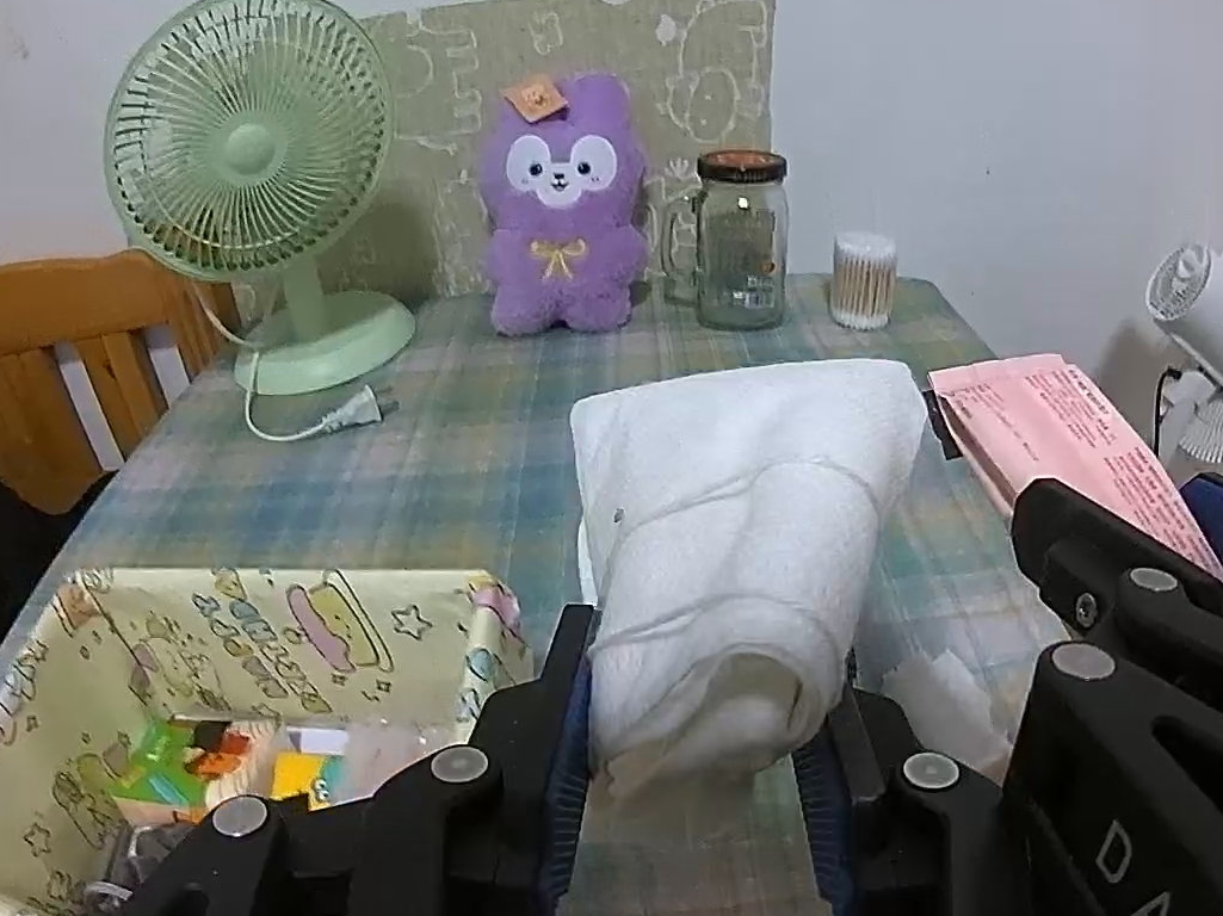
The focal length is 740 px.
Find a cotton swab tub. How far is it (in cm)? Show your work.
Location: (863, 280)
Edge pixels: (856, 330), (869, 233)
Apparent size = sqrt((869 - 856)^2 + (330 - 233)^2) = 98 px
Actual size: about 8.4 cm
Distance = focal length * actual size / apparent size = 740 * 8.4 / 98 = 63.4 cm
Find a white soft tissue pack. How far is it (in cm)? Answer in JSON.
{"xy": [749, 523], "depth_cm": 9.4}
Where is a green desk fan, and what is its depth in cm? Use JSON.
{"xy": [255, 177], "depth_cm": 40.7}
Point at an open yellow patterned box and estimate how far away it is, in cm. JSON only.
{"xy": [226, 726], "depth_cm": 24.7}
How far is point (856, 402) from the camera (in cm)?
11.4
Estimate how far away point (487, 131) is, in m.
0.608
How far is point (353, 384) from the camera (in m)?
0.547
